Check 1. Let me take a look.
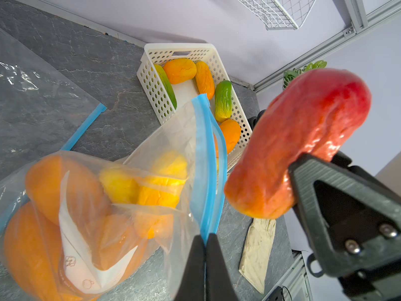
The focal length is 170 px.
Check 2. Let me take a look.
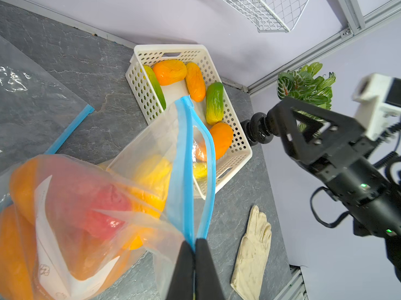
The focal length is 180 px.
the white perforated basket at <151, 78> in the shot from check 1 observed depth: 15.0 in
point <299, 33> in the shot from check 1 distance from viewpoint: 22.2 in
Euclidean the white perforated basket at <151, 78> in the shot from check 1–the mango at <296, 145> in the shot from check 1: 14.5 in
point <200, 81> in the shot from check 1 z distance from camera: 19.6 in
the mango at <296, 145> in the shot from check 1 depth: 3.5 in
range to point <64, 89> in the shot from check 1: 12.3 in
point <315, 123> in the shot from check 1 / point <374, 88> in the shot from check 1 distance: 28.6 in
